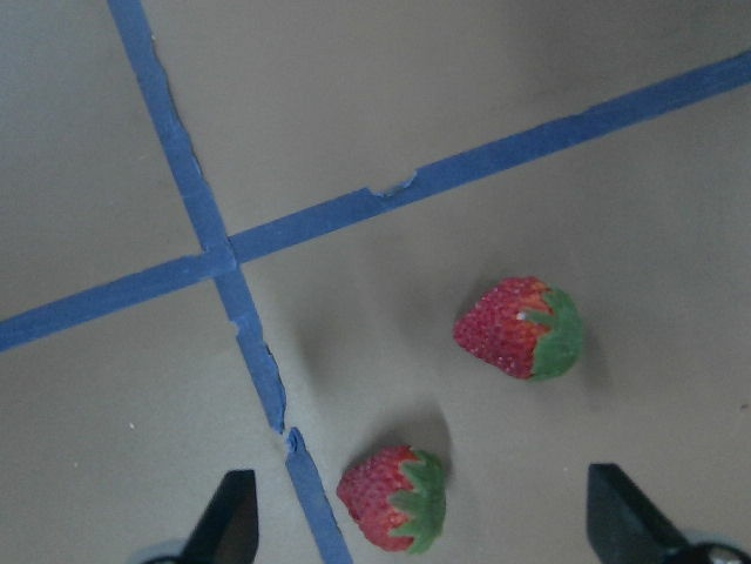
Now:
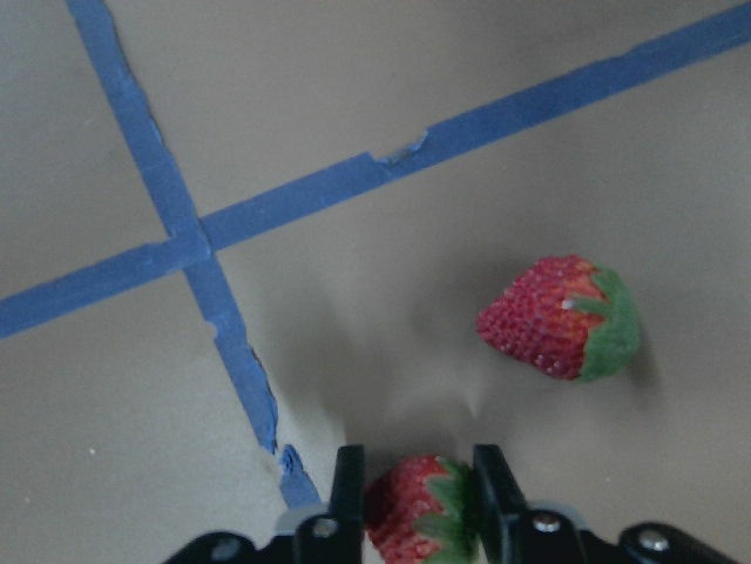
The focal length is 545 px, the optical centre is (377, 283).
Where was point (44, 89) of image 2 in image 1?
[108, 130]
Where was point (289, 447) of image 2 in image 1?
[294, 429]
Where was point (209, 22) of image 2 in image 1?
[243, 80]
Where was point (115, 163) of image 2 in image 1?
[162, 190]
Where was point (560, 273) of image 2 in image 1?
[517, 291]
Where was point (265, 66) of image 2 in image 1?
[287, 116]
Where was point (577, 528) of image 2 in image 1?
on the gripper
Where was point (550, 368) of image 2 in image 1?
[508, 368]
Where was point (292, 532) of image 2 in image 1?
on the gripper
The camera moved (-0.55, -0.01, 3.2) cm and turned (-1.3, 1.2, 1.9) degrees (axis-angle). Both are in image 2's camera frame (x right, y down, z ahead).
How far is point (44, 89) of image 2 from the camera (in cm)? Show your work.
In image 1: (108, 130)
Lens distortion: small
With the camera's turn undone = (108, 130) rotated by (1.3, -1.2, -1.9) degrees = (87, 124)
Disparity in x = 87 - 44 = 43 px
Pixels from centre = 87 - 377 = -290 px
Depth = (focal length * move right - pixels from centre * move ahead) / disparity = (545 * (-0.55) - (-290) * 3.2) / 43 = (-299.75 - (-928)) / 43 = 628.25 / 43 = 14.6 cm
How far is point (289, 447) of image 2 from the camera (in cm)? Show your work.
In image 1: (294, 429)
Lens distortion: small
With the camera's turn undone = (294, 429) rotated by (1.3, -1.2, -1.9) degrees = (287, 419)
Disparity in y = 419 - 447 = -28 px
Pixels from centre = 419 - 283 = 136 px
Depth = (focal length * move down - pixels from centre * move ahead) / disparity = (545 * (-0.01) - 136 * 3.2) / (-28) = (-5.45 - 435.2) / (-28) = -440.65 / (-28) = 15.7 cm
